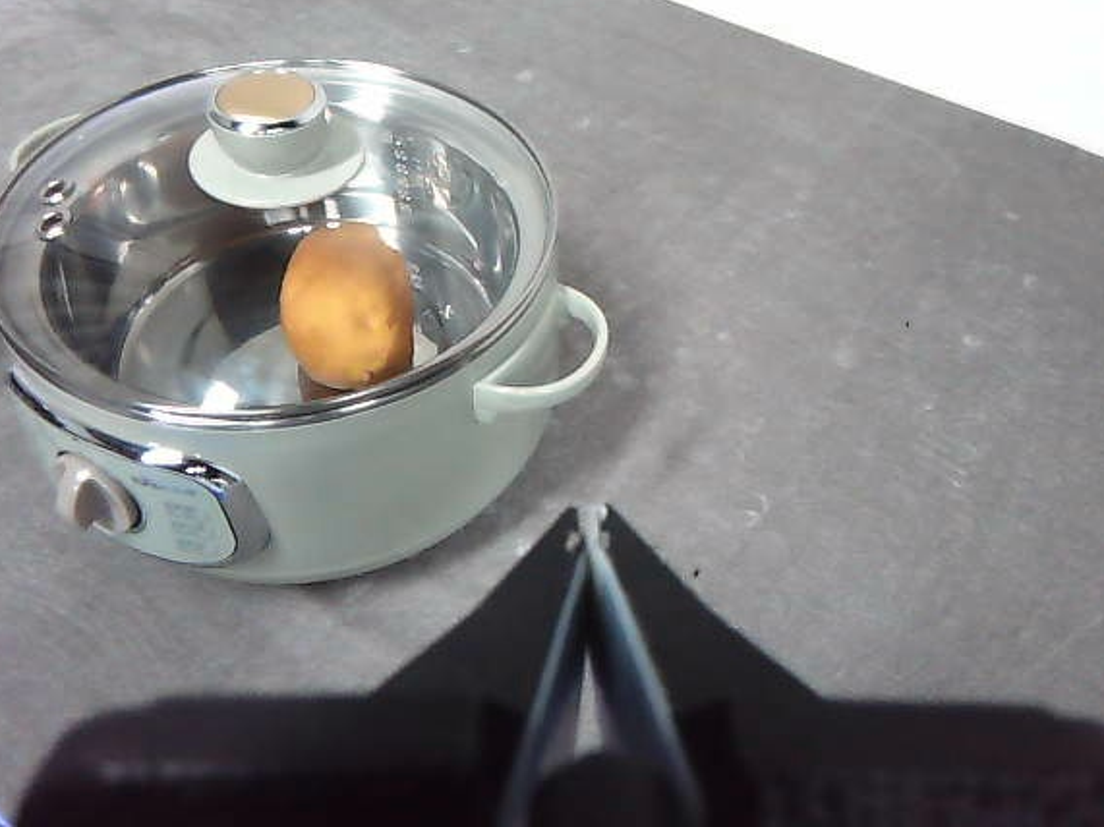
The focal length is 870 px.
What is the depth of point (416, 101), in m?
0.447
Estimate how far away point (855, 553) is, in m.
0.448
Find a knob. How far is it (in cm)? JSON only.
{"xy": [91, 497], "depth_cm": 34.2}
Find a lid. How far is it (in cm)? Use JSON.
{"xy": [145, 232], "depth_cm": 44.1}
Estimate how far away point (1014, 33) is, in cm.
69.5
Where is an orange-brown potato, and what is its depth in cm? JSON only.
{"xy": [348, 306], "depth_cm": 39.5}
